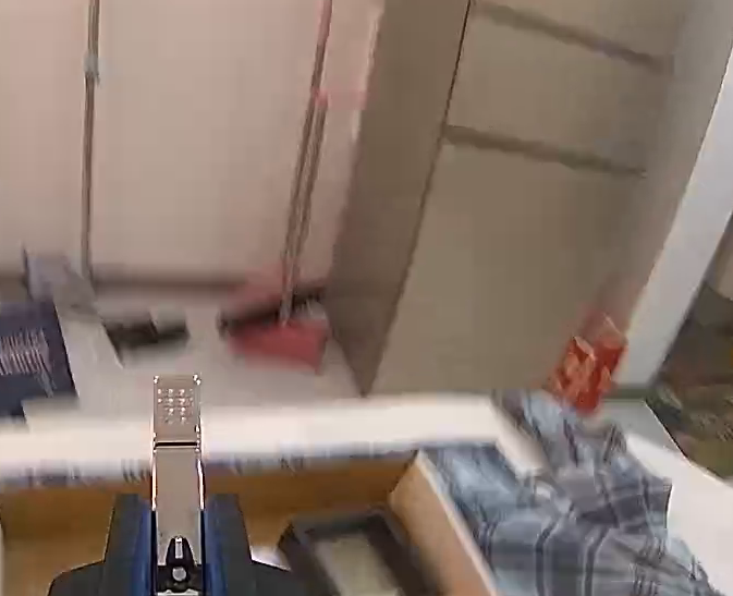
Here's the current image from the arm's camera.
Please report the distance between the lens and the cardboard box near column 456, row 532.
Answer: 13.3 in
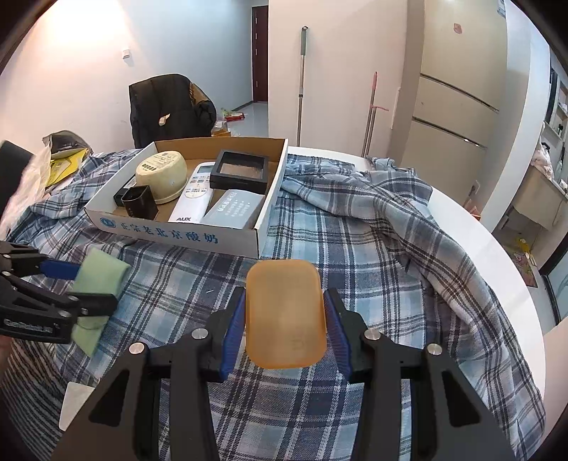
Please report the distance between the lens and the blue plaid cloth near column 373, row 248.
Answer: 8.1 in
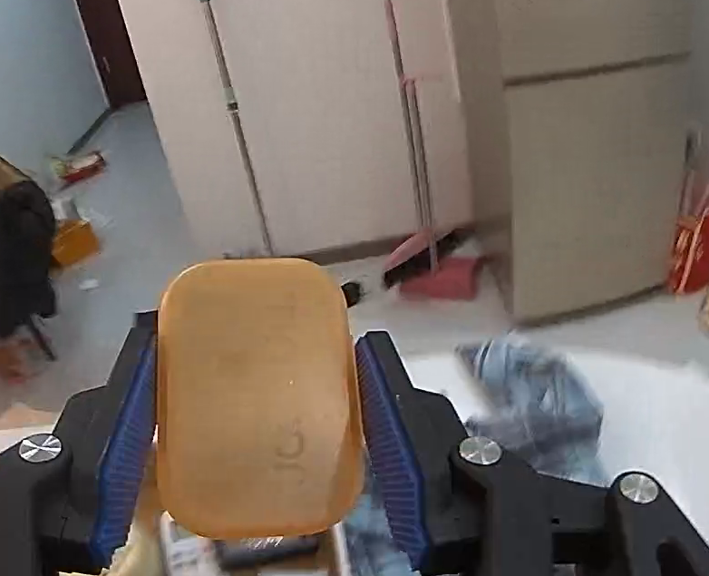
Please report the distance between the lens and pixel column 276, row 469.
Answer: 4.3 in
